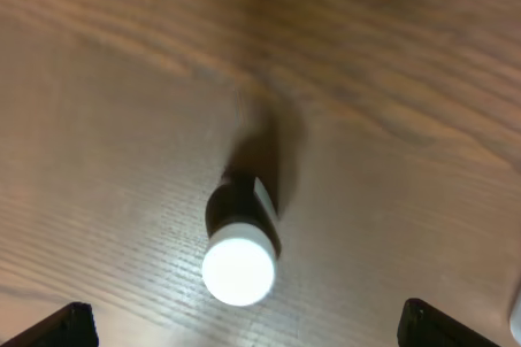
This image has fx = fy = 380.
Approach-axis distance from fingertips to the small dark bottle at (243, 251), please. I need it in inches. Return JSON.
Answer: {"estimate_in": 2.0}
